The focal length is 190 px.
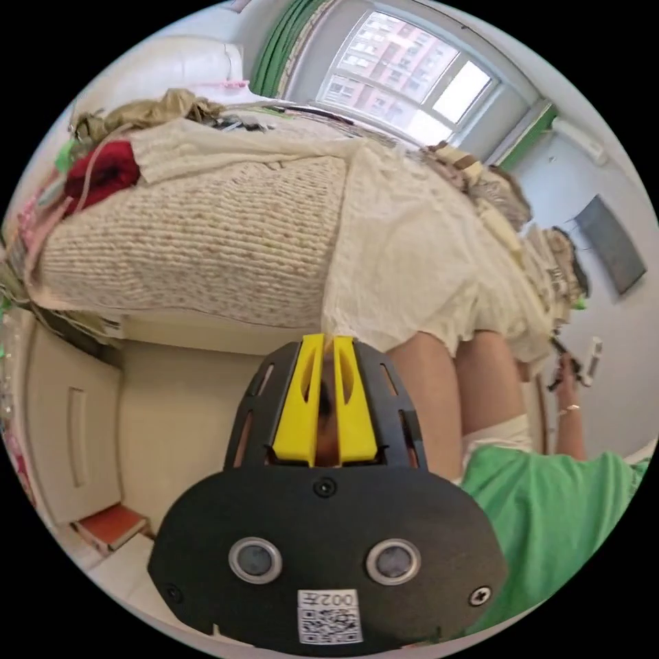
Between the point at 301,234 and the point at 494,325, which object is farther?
the point at 494,325

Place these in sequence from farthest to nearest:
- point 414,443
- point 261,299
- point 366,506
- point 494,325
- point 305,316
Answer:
1. point 494,325
2. point 305,316
3. point 261,299
4. point 414,443
5. point 366,506

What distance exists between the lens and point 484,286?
315mm

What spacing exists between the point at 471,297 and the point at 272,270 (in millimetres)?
340

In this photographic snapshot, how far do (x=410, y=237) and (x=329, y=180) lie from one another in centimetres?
15.1

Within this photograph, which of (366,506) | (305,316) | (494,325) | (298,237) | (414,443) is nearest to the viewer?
(366,506)

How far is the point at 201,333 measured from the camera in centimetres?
38.5

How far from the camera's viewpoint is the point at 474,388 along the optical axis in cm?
29.7

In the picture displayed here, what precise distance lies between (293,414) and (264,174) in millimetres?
312

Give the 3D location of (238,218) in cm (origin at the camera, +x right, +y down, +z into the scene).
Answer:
(-10.4, -12.9, 17.7)

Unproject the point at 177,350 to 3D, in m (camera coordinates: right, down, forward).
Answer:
(-0.572, 0.053, 0.578)

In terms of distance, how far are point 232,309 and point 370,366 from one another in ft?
0.74

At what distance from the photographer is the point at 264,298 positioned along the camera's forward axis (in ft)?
0.78

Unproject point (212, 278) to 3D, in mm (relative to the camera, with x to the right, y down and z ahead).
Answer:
(-144, -69, 201)

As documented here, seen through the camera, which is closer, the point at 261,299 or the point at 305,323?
the point at 261,299

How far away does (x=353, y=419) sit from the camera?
0.07 metres

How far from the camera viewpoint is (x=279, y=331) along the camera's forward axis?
12.06 inches

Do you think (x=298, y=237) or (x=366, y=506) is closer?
(x=366, y=506)

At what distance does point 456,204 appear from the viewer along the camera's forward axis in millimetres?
461

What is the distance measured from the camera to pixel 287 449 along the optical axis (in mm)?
61

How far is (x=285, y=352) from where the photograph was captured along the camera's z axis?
0.10 metres

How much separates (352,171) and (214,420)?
788 mm

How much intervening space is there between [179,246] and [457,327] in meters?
0.41
